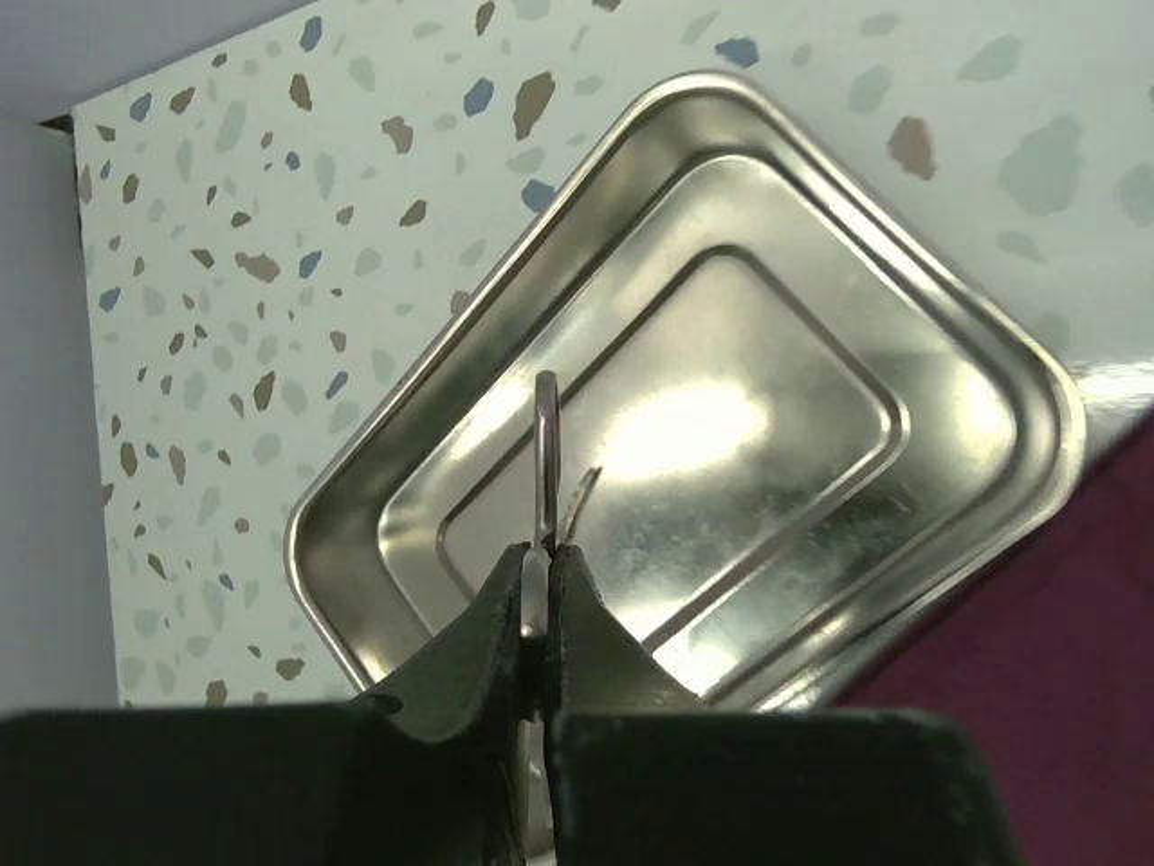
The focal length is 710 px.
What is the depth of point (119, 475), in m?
0.386
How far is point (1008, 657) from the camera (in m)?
0.210
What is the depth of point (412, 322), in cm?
29.9
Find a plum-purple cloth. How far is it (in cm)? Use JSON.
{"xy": [1039, 663], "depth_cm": 20.7}
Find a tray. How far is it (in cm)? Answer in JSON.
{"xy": [819, 428], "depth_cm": 23.1}
